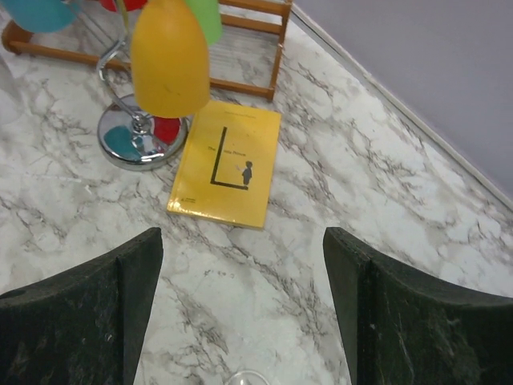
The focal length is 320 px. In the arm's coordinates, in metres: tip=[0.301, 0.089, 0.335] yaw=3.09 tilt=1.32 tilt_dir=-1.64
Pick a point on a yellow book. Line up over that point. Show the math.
Yellow book: pixel (221, 184)
Going straight down, the gripper lands at: (229, 305)
Gap right in the picture ~ -0.018 m
Gap up in the picture ~ 0.177 m
Picture right, in the arm's axes = (cos(yaw), sin(yaw)) = (cos(3.09), sin(3.09)) = (-0.999, 0.052)
Picture up, in the arm's axes = (-sin(yaw), cos(yaw)) = (-0.052, -0.999)
Move = gap right * picture right + gap up * picture up = -0.018 * (-0.999, 0.052) + 0.177 * (-0.052, -0.999) = (0.009, -0.178) m
Goal = tip + move = (0.301, 0.089) + (0.009, -0.178) = (0.310, -0.089) m
Distance to move = sqrt(0.009**2 + (-0.178)**2) = 0.178 m
Lined up to begin with (within 0.02 m)? 0.178 >= 0.02, so no
